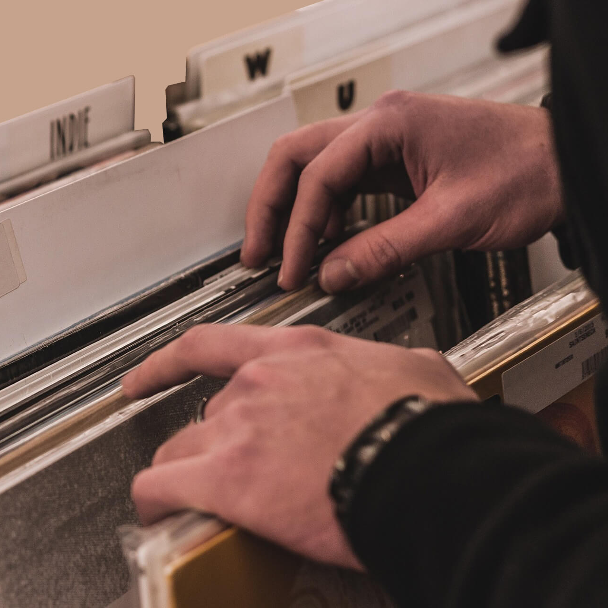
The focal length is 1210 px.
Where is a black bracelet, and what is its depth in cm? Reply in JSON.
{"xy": [368, 451], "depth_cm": 51.3}
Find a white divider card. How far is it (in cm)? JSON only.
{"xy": [59, 261], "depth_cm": 67.3}
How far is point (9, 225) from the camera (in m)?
0.645
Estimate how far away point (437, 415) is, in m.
0.509
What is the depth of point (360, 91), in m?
0.880
